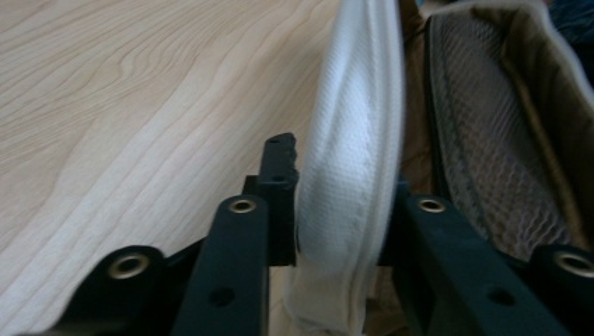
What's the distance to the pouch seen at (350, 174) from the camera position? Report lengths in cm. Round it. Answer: About 7 cm from the camera.
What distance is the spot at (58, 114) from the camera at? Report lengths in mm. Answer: About 156 mm from the camera.
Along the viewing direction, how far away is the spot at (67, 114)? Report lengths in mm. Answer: I'd estimate 157 mm.
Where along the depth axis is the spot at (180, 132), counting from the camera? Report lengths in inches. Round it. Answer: 7 in, roughly.
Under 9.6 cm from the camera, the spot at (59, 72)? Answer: No.
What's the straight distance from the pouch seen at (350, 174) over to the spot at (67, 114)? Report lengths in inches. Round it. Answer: About 6 in, straight-line.
